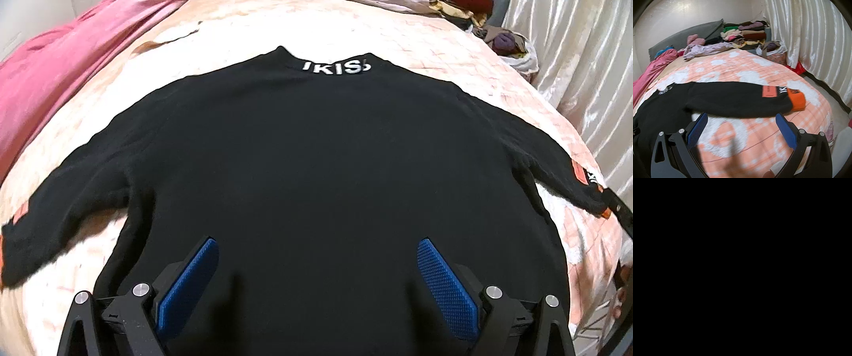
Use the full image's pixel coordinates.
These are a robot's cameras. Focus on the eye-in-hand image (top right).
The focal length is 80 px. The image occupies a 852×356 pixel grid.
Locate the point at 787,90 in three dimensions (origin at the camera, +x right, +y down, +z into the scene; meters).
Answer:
(0.132, 0.001, 0.222)

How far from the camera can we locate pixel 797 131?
0.063 meters

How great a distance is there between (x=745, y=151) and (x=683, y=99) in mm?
242

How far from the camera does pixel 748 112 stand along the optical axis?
0.183m

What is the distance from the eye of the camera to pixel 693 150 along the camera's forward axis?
119 millimetres

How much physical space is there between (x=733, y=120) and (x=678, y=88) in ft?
0.918

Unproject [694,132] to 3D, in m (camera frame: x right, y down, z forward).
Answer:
(-0.048, 0.043, 0.067)

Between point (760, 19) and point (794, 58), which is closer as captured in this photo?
point (794, 58)

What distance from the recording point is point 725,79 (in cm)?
31.3

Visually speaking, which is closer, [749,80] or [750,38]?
[749,80]

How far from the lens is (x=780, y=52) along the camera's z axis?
117.4 centimetres

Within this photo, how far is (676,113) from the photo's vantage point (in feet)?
0.610

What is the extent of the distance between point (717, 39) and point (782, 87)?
1834 millimetres

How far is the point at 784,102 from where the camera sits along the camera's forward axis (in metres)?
0.195

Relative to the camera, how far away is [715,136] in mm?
149

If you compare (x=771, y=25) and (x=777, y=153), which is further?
(x=771, y=25)

